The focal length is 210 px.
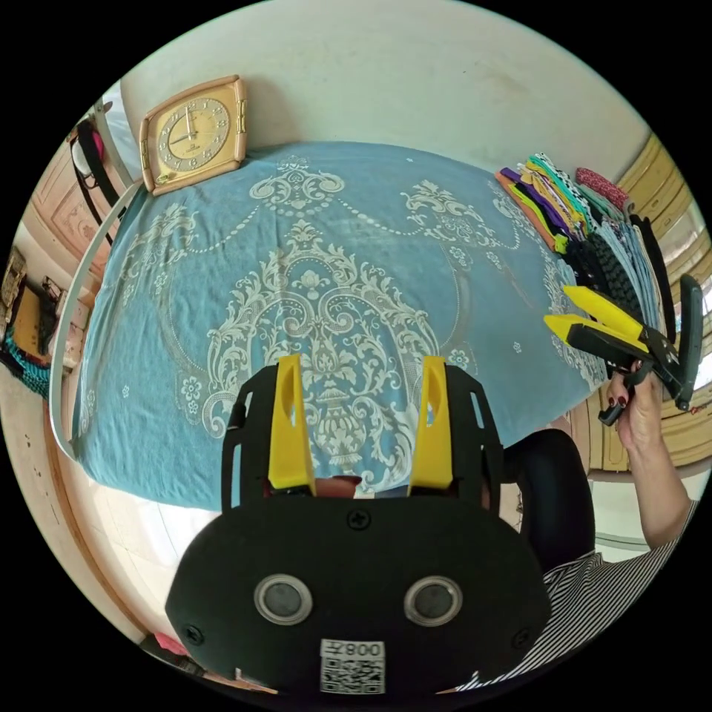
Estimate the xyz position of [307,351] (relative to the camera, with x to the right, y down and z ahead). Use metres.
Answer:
(-0.064, -0.011, 0.246)

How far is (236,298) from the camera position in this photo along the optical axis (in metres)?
0.251

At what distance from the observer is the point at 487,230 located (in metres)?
0.366

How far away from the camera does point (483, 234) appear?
359 millimetres

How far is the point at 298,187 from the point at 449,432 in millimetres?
480

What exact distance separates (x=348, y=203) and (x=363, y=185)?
8.1 cm

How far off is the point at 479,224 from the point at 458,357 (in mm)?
346

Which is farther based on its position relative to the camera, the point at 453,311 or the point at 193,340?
the point at 453,311

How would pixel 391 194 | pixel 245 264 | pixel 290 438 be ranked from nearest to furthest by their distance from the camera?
pixel 290 438, pixel 245 264, pixel 391 194

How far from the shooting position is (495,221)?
0.384m

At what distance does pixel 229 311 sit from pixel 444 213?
17.54 inches

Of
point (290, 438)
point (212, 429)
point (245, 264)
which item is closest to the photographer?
point (290, 438)

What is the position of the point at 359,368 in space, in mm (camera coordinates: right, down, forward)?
(-1, 9, 249)

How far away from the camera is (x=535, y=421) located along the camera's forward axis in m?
0.267

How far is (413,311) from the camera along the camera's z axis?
28.2 centimetres

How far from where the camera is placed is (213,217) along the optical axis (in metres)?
0.284

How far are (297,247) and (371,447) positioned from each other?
0.299 metres

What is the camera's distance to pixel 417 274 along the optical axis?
0.982ft

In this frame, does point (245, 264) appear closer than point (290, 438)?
No

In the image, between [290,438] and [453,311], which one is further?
[453,311]

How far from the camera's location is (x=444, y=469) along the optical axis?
2.50 inches

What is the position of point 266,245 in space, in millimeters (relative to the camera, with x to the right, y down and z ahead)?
(-147, -181, 279)

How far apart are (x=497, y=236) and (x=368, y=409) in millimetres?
472
